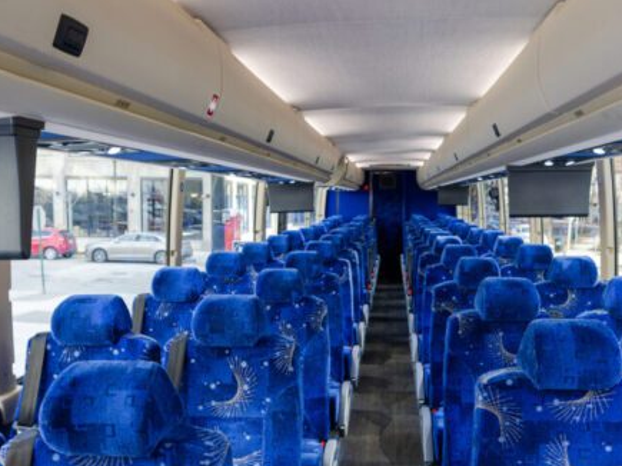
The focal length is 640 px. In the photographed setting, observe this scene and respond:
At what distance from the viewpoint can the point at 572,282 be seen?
5668mm

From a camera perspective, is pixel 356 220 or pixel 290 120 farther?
pixel 356 220

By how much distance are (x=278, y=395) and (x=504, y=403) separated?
3.62 feet

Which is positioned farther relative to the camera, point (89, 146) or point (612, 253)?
point (612, 253)

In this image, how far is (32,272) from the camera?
16.3ft

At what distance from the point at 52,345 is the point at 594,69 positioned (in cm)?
306

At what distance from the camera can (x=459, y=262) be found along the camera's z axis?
5.65m

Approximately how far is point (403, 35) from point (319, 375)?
2.15m

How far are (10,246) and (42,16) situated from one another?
1.00 meters

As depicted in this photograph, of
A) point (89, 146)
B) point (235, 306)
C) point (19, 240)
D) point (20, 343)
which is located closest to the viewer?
point (19, 240)

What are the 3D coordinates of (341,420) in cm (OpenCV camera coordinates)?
(22, 135, 448)

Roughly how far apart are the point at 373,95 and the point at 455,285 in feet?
6.57

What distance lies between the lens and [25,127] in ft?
8.16

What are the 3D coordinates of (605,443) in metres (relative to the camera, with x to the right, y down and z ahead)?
(1.02, 0.73, 2.12)

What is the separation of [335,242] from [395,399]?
3.98 metres

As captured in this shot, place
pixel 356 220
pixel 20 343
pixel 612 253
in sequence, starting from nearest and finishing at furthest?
pixel 20 343, pixel 612 253, pixel 356 220

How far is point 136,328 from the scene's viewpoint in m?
4.99

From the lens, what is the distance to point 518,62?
12.2 ft

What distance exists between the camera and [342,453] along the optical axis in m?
4.82

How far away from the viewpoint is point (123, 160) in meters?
5.98

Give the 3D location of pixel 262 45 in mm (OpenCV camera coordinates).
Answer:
(-287, -1137, 4034)

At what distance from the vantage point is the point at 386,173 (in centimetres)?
1999

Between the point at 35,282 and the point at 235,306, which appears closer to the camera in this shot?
the point at 235,306
